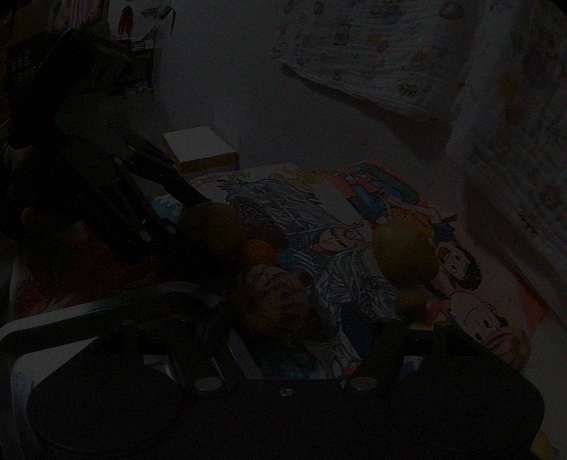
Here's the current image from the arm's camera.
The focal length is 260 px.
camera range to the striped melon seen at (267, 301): 15 cm
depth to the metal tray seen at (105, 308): 15 cm
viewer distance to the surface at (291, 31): 48 cm
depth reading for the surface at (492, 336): 18 cm
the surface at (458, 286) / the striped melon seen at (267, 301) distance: 23 cm
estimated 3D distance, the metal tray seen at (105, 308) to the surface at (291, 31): 65 cm
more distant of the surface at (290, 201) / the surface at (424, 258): the surface at (290, 201)
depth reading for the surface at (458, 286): 25 cm
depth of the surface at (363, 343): 10 cm
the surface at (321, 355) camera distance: 18 cm
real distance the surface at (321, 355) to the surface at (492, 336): 17 cm
